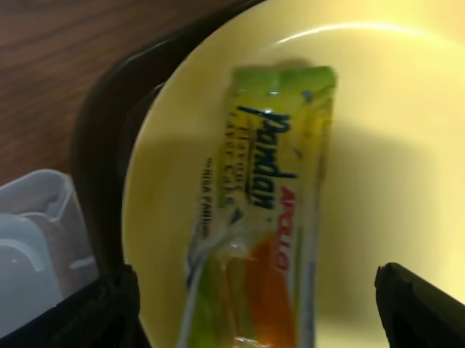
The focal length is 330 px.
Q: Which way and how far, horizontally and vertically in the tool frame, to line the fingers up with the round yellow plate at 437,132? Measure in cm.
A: right by 7.7 centimetres, up by 2.3 centimetres
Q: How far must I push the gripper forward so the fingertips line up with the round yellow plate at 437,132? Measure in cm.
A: 5.9 centimetres
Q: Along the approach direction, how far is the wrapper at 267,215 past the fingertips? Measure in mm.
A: 31 millimetres
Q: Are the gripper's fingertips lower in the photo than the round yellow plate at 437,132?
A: yes
